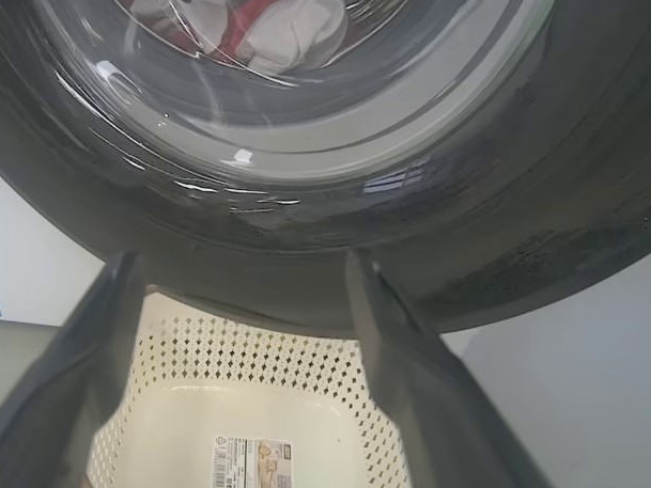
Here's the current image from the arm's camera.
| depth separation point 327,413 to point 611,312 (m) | 0.255 |
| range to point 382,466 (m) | 0.518 |
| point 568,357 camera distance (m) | 0.753 |
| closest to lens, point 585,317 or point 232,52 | point 232,52 |
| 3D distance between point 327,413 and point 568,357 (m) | 0.362 |
